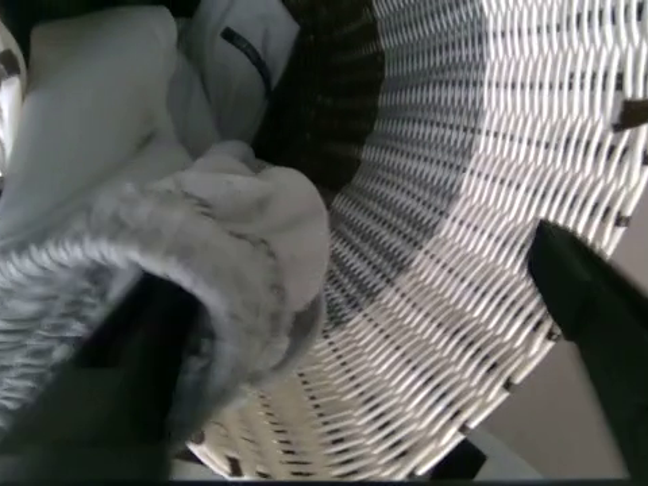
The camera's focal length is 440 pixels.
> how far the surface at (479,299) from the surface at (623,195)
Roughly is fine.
Straight line: 0.11 m.
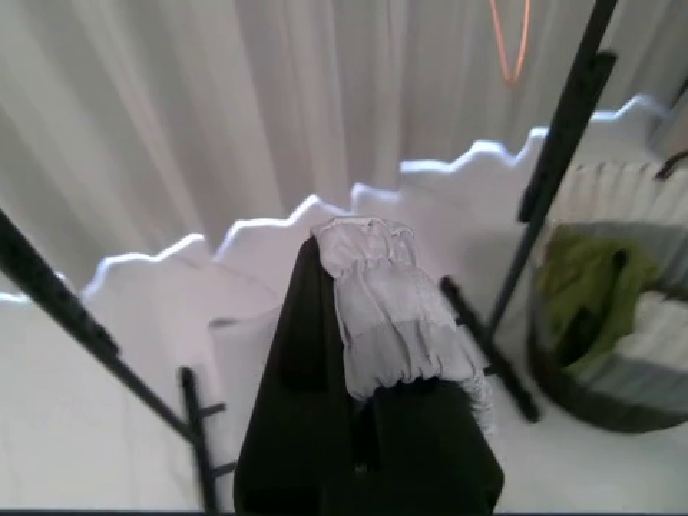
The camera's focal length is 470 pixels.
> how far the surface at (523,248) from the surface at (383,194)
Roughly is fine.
Straight line: 0.69 m.
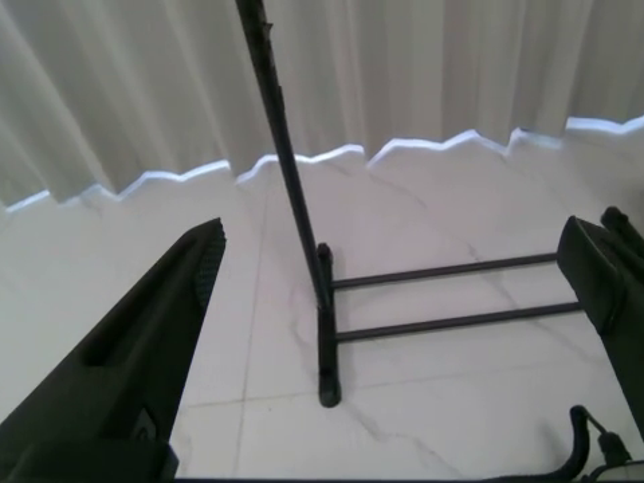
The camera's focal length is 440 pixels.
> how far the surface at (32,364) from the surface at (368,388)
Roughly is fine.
Straight line: 0.74 m.
